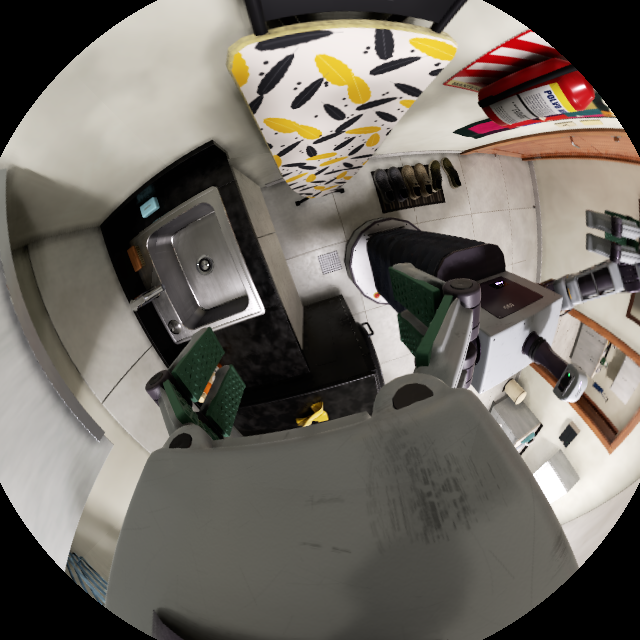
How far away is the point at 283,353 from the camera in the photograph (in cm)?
85.0

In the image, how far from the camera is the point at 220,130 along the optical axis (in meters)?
0.387

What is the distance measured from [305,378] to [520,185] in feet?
8.914

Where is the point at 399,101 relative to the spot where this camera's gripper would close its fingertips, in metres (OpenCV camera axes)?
(0.184, -0.494, 0.151)

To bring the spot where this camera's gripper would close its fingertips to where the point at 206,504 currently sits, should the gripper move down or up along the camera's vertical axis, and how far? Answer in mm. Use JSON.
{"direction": "down", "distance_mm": 23}

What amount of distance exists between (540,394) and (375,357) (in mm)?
3114

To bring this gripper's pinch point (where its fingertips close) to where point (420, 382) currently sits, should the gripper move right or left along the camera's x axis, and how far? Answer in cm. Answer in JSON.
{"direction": "right", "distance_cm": 2.8}

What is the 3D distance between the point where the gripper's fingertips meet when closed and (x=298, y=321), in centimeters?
106.1

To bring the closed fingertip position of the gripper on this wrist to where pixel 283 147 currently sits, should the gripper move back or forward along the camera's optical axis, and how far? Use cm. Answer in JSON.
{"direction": "forward", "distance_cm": 30.7}

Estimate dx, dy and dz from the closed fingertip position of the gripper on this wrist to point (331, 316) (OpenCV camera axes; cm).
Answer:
(7.9, -3.1, 122.1)

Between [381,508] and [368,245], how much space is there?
52.26 inches

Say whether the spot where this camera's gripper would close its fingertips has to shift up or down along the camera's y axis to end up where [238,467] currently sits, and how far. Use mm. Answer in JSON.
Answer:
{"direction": "down", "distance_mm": 18}

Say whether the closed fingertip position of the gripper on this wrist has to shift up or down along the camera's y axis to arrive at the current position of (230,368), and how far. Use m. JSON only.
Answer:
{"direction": "down", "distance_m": 0.023}

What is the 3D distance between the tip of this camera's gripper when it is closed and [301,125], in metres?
0.496

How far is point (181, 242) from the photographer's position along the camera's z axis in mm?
770

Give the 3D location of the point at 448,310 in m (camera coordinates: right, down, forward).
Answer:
(0.041, -0.003, 0.060)

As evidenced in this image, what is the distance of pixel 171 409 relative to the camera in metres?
0.057

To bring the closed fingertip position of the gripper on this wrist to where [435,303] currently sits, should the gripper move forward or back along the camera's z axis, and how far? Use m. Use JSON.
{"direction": "back", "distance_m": 0.053}

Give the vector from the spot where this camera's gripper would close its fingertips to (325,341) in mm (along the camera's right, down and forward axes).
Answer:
(35, 102, 980)

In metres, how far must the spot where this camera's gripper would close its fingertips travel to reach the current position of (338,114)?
0.508
